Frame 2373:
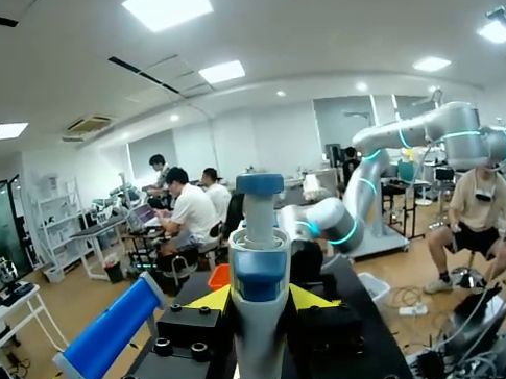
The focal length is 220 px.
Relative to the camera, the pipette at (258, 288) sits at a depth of eight centimetres.
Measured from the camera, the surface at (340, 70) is three hundred forty-five centimetres away.
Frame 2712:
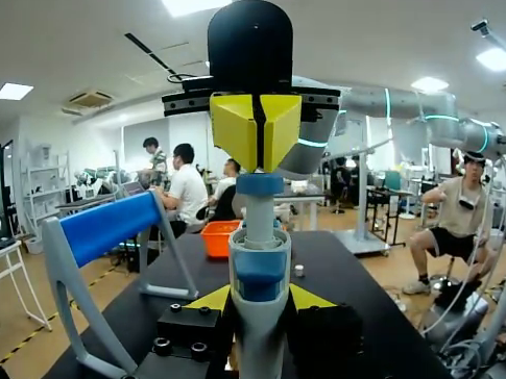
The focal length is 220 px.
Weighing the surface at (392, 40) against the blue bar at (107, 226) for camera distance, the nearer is the blue bar at (107, 226).
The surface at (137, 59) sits two hundred thirty-two centimetres from the camera.
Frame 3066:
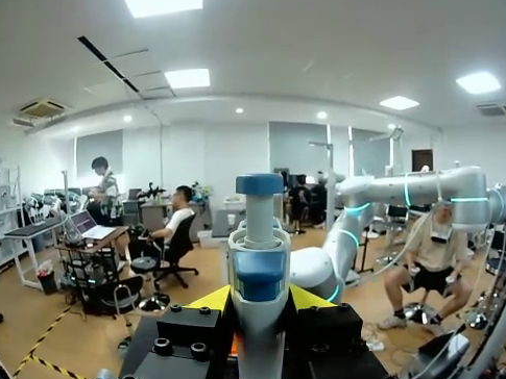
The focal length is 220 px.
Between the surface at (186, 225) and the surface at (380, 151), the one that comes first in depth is the surface at (186, 225).
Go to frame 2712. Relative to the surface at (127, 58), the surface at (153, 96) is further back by one hundred sixty-four centimetres.
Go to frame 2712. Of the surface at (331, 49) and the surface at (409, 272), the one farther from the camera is the surface at (331, 49).
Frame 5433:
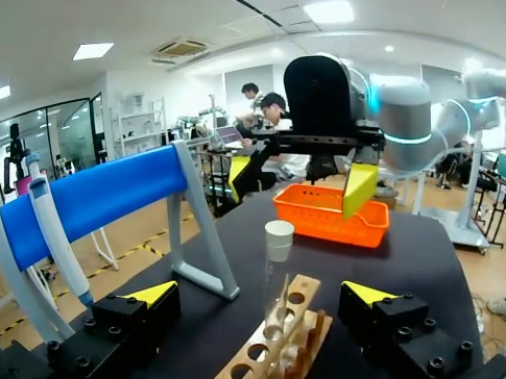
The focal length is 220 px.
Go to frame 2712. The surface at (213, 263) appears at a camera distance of sixty-eight centimetres.
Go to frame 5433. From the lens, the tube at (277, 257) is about sixteen centimetres away.
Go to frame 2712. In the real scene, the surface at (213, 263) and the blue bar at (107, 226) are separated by forty-five centimetres, point to point.
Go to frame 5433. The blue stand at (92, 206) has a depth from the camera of twenty centimetres.
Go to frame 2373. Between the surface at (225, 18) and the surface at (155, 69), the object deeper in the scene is the surface at (155, 69).
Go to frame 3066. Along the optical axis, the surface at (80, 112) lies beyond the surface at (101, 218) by forty-six centimetres.
